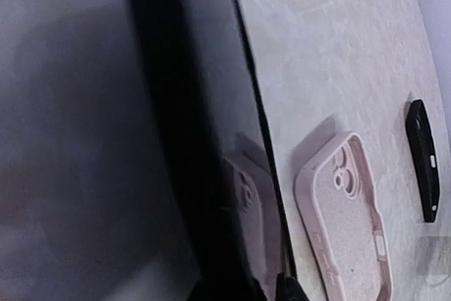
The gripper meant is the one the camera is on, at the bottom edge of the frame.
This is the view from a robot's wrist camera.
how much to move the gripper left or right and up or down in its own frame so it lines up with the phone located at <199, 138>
left 1.1 centimetres and up 4.9 centimetres
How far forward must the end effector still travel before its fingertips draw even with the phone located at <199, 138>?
0.6 centimetres
